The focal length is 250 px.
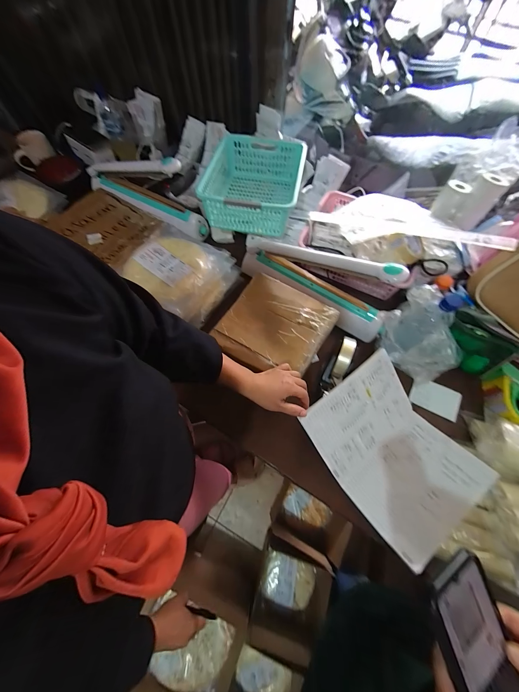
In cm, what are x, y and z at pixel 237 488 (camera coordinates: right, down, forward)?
(-10.4, 68.1, 120.0)

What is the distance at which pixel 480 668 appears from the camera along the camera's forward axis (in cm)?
23.7

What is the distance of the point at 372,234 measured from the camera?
601mm

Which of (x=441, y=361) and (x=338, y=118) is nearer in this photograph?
(x=441, y=361)

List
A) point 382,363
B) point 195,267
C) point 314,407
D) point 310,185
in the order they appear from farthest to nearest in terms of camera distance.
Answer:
point 310,185
point 195,267
point 382,363
point 314,407

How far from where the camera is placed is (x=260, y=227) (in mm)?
677

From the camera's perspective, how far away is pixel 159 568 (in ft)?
0.597

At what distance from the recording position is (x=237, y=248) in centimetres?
78.9

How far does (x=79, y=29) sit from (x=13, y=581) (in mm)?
1718

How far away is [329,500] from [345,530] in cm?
62.2

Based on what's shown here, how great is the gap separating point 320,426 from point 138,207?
0.809 metres

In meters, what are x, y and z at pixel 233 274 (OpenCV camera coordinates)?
(-0.074, -0.202, 0.705)

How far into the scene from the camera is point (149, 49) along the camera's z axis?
0.896m

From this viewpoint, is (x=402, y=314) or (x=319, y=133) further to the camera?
(x=319, y=133)

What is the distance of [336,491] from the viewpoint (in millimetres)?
507

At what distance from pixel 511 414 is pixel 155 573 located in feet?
2.322

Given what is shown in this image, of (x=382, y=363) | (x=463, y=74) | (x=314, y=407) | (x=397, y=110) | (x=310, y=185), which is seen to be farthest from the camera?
(x=463, y=74)

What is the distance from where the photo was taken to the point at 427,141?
55.13 inches

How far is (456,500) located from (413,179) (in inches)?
54.90

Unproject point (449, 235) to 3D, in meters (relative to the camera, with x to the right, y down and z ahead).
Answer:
(0.403, -0.235, 0.532)

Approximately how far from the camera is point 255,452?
54.9 centimetres

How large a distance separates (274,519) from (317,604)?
0.433 metres

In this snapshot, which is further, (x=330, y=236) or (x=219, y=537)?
(x=219, y=537)
